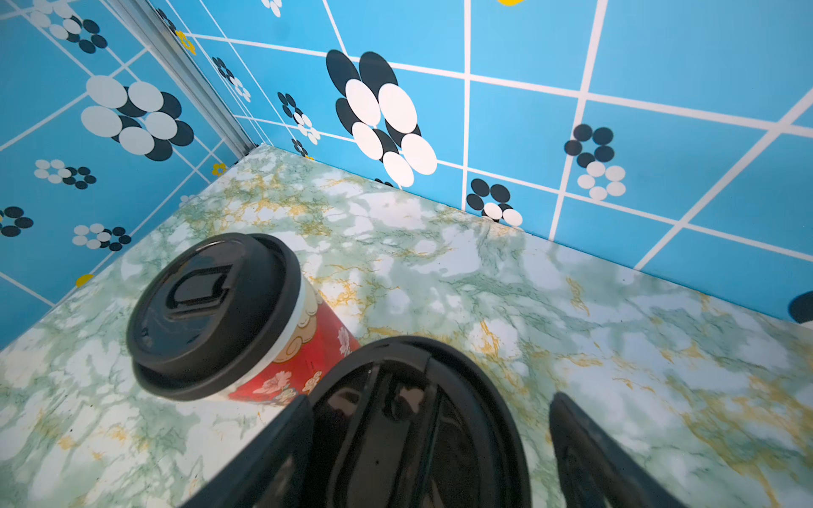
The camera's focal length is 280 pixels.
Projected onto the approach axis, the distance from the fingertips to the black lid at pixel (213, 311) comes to 4 cm.
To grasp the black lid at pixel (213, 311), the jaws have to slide left.
